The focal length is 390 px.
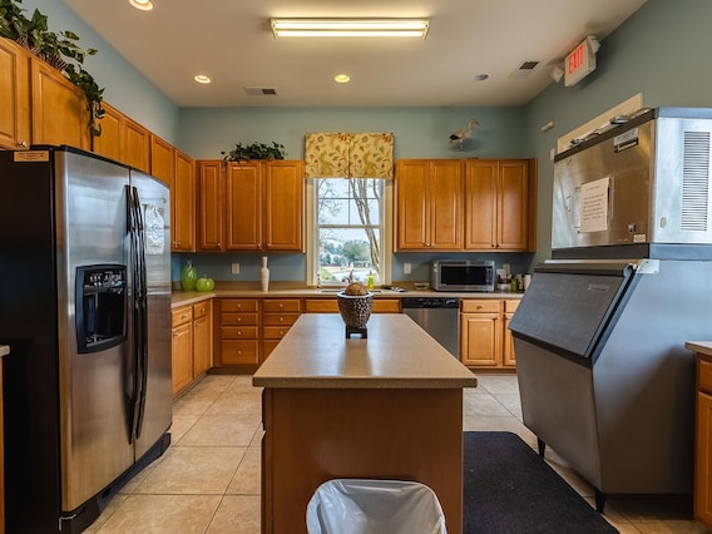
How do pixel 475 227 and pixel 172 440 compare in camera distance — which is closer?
pixel 172 440

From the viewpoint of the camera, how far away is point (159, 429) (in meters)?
2.42

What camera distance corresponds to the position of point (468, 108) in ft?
15.1

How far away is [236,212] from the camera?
4.30 meters

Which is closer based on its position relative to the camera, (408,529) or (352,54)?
(408,529)

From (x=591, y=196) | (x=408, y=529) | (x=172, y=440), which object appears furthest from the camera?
(x=172, y=440)

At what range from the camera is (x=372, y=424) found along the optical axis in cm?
129

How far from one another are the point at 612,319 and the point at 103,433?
252 centimetres

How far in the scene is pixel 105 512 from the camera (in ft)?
6.36

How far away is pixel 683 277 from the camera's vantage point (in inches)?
71.8

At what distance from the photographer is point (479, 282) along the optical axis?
4.26m

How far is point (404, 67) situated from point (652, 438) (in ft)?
10.8

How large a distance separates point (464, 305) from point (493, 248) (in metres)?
0.80

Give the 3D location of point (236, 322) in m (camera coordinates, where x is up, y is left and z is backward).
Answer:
(-0.59, 1.28, -4.08)

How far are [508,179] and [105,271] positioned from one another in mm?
3975

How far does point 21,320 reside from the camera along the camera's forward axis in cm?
170

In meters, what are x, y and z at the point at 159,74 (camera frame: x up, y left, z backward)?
(1.84, 1.88, -3.66)

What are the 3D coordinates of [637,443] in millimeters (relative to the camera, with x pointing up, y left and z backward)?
(-833, -1330, -1861)

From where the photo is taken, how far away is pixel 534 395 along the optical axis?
2401 mm

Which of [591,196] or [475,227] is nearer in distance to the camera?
[591,196]

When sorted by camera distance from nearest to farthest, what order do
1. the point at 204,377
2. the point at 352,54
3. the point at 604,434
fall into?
the point at 604,434
the point at 352,54
the point at 204,377

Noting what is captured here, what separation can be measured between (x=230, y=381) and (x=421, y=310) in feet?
6.96

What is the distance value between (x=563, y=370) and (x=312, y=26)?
2842mm
